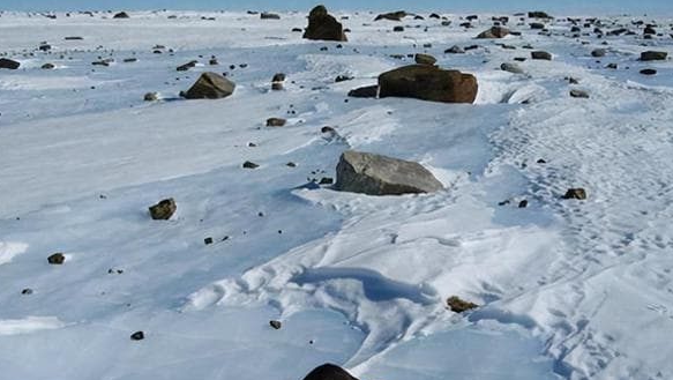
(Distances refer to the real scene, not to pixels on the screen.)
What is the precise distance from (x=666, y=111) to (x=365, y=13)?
4548cm

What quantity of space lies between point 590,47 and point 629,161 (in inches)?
642

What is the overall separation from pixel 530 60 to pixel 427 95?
7419 mm

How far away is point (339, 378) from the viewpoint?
147 inches

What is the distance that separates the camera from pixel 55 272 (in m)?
5.88

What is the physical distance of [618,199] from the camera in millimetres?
7291

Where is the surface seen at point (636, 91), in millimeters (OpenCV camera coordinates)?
(6312, -2063, 14073)

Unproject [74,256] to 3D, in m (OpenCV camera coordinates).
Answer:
(-2.43, 0.62, 6.20)

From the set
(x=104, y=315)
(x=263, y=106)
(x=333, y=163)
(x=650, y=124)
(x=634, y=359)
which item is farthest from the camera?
(x=263, y=106)

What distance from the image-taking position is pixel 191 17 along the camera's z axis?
4522 centimetres

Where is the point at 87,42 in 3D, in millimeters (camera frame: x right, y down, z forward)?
(-10400, -6162, 27904)

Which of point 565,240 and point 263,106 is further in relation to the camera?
point 263,106

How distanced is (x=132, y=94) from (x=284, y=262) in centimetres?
1076

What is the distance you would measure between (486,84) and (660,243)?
911 centimetres

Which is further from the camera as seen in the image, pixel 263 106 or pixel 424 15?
pixel 424 15

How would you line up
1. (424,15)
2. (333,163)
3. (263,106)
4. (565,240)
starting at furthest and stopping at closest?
(424,15) → (263,106) → (333,163) → (565,240)

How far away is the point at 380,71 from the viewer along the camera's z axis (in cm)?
1729

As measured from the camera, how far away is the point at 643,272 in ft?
17.9

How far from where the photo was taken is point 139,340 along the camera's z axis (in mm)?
4719

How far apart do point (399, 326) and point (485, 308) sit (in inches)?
25.7

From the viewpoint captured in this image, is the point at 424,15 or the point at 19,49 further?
the point at 424,15

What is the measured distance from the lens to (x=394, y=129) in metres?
11.1

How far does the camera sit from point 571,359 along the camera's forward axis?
4.27m
